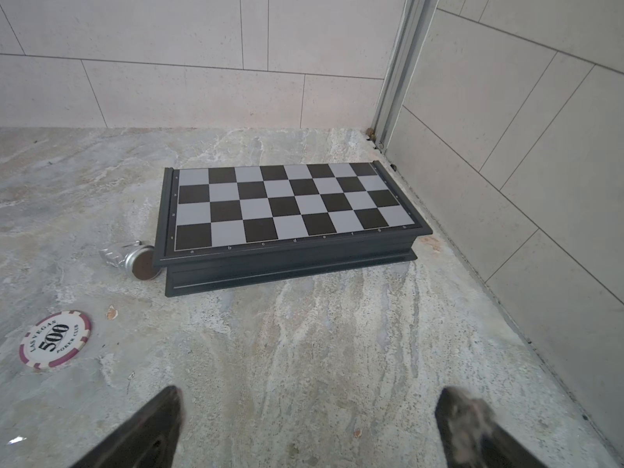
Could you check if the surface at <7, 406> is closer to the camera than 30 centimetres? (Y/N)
Y.
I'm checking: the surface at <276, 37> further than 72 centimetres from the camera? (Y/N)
N.
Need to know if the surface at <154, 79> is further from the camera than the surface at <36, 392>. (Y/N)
Y.
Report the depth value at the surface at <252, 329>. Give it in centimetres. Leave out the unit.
20.8
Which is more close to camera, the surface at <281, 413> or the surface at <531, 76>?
surface at <281, 413>
